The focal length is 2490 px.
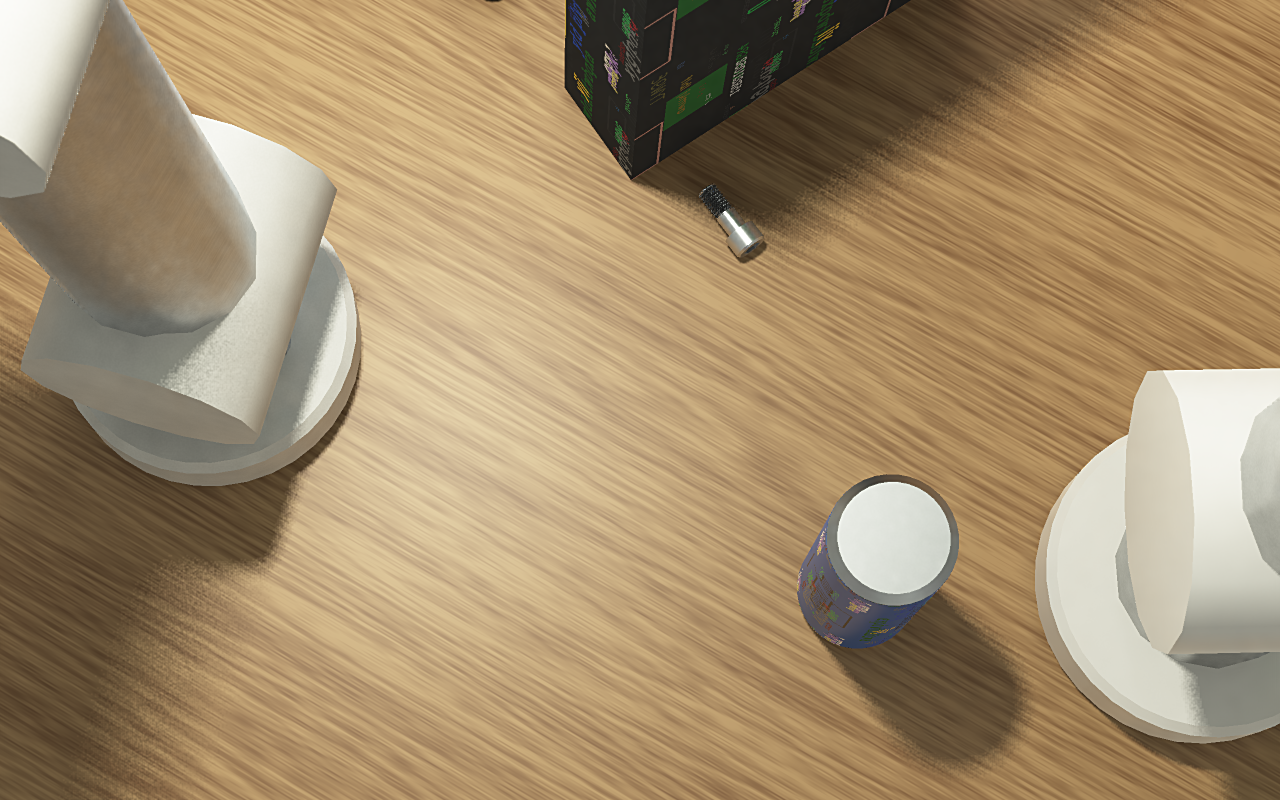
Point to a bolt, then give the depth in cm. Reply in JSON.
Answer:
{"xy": [732, 222], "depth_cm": 114.1}

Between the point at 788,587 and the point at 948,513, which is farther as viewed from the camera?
the point at 788,587

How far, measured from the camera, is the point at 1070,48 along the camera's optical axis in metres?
1.180

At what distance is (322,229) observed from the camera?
1.033m

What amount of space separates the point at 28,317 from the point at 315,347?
14.0 centimetres

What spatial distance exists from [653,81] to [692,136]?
0.115 meters

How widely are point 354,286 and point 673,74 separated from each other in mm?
191

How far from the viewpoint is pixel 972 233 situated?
115.7 centimetres

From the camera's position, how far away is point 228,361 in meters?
0.986

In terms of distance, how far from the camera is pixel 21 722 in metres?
1.091

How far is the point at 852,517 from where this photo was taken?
0.987 metres

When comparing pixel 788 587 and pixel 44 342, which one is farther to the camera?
pixel 788 587

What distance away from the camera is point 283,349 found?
1.020 metres

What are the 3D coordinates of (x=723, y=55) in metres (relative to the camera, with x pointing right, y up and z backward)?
(0.036, 0.148, -1.072)

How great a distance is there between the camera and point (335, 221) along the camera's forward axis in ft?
3.768

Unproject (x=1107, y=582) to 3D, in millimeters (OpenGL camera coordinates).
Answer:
(204, -79, -1085)

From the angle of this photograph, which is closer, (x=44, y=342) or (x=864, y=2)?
(x=44, y=342)

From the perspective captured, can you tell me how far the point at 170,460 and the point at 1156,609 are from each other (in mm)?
428
